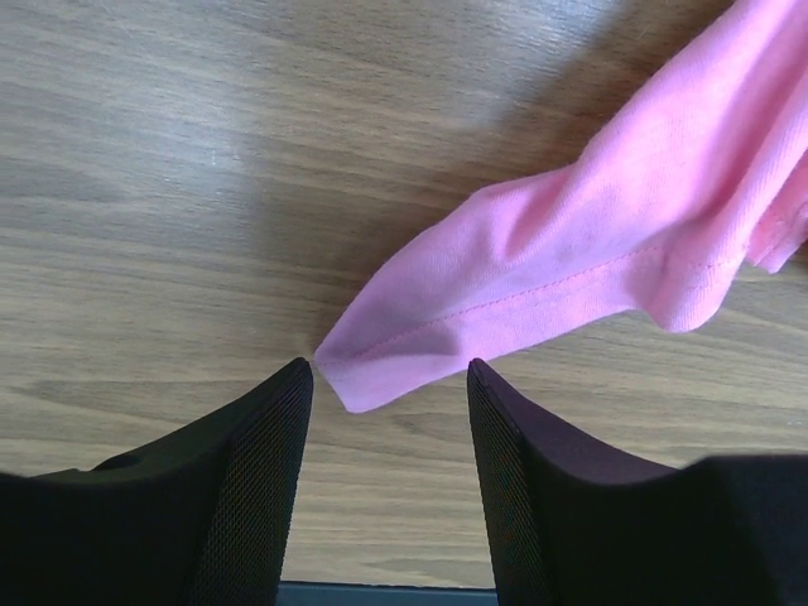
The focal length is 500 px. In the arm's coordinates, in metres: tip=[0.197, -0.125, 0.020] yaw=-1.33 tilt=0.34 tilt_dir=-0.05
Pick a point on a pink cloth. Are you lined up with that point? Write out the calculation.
Pink cloth: pixel (688, 188)
Going straight down, the gripper lands at: (385, 364)
Error right in the picture ≈ 0.071 m
Error up in the picture ≈ 0.059 m
Picture right, in the arm's axes = (cos(yaw), sin(yaw)) = (cos(-1.33), sin(-1.33)) = (0.238, -0.971)
Picture up, in the arm's axes = (-sin(yaw), cos(yaw)) = (0.971, 0.238)
Move = error right × picture right + error up × picture up = 0.071 × (0.238, -0.971) + 0.059 × (0.971, 0.238) = (0.074, -0.055) m
Target = tip + move = (0.197, -0.125) + (0.074, -0.055) = (0.271, -0.180) m
Length of the move = √(0.074² + (-0.055)²) = 0.092 m
Lined up (within 0.02 m)? 0.092 ≥ 0.02, so no
